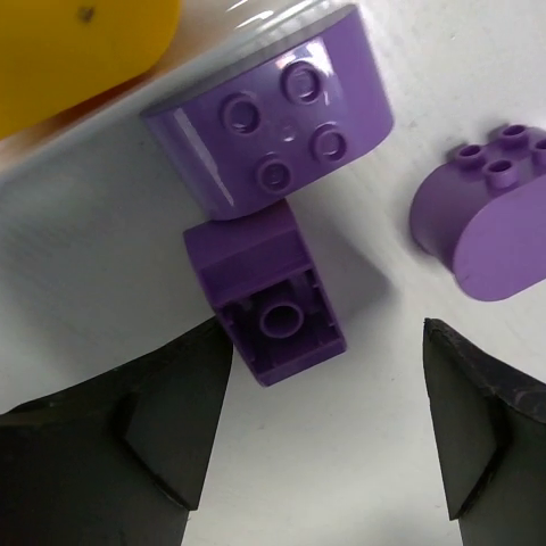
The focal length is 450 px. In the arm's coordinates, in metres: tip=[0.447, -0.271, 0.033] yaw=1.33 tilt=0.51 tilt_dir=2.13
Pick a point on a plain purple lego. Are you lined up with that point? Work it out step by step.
Plain purple lego: at (518, 207)
Going straight down, the gripper lands at: (325, 327)
Offset right in the image: about 0.052 m
Offset up in the image: about 0.043 m
Image right, in the arm's axes = (cos(yaw), sin(yaw)) = (cos(1.33), sin(1.33)) = (0.238, 0.971)
Image up, in the arm's axes = (-sin(yaw), cos(yaw)) = (-0.971, 0.238)
Move = offset right * image right + offset up * image up = 0.052 * (0.238, 0.971) + 0.043 * (-0.971, 0.238) = (-0.029, 0.061) m
Goal = tip + move = (0.447, -0.271) + (-0.029, 0.061) = (0.418, -0.210) m
Length of the move = sqrt((-0.029)^2 + 0.061^2) = 0.068 m
Lined up (within 0.02 m)? 0.068 >= 0.02, so no
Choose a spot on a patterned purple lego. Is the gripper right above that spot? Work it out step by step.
Patterned purple lego: at (248, 139)
Going straight down, the gripper lands at: (325, 327)
Offset right in the image: about -0.020 m
Offset up in the image: about 0.065 m
Image right, in the arm's axes = (cos(yaw), sin(yaw)) = (cos(1.33), sin(1.33)) = (0.238, 0.971)
Image up, in the arm's axes = (-sin(yaw), cos(yaw)) = (-0.971, 0.238)
Move = offset right * image right + offset up * image up = -0.020 * (0.238, 0.971) + 0.065 * (-0.971, 0.238) = (-0.068, -0.004) m
Goal = tip + move = (0.447, -0.271) + (-0.068, -0.004) = (0.379, -0.275) m
Length of the move = sqrt((-0.068)^2 + (-0.004)^2) = 0.068 m
Lined up (within 0.02 m)? 0.068 >= 0.02, so no
